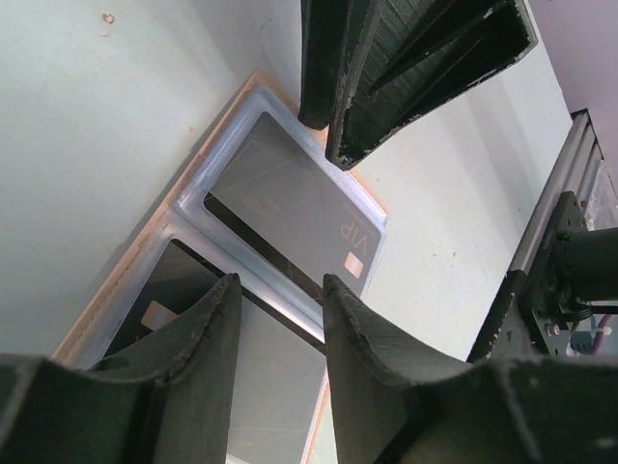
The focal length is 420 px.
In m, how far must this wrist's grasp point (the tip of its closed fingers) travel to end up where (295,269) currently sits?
0.023

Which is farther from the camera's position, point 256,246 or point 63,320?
point 256,246

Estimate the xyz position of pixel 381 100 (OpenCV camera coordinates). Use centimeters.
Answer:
(2.7, -4.9, 15.5)

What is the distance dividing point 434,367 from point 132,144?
0.397 feet

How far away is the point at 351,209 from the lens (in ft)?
0.667

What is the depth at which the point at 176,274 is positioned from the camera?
0.460 ft

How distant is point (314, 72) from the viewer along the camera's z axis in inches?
6.90

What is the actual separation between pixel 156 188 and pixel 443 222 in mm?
196

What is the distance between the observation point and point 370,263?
0.204 meters

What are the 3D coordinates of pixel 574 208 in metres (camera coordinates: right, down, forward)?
(0.273, -0.025, 0.443)

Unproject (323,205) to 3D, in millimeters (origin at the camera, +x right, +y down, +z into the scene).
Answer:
(6, -12, 190)

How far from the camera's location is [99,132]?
13.4 centimetres

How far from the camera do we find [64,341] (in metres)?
0.116

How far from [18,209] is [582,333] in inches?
18.15

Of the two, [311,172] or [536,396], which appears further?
[311,172]

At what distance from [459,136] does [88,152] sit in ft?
0.869

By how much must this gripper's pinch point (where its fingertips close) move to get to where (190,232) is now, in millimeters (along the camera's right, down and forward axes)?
(-33, -18, 1)

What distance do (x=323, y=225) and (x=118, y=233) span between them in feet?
0.291

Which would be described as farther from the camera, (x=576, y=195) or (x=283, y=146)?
(x=576, y=195)

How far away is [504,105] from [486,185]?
0.106 meters

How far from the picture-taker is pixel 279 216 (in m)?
0.172

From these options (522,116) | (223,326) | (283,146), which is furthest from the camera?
(522,116)

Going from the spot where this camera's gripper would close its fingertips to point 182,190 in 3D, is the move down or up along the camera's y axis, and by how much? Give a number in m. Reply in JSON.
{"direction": "up", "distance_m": 0.033}

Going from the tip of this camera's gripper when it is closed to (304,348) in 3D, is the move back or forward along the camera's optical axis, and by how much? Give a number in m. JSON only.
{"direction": "forward", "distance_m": 0.024}

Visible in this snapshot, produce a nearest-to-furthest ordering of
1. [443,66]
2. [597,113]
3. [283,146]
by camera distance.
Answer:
[443,66], [283,146], [597,113]

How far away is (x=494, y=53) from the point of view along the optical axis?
0.145 metres

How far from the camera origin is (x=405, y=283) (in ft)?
0.782
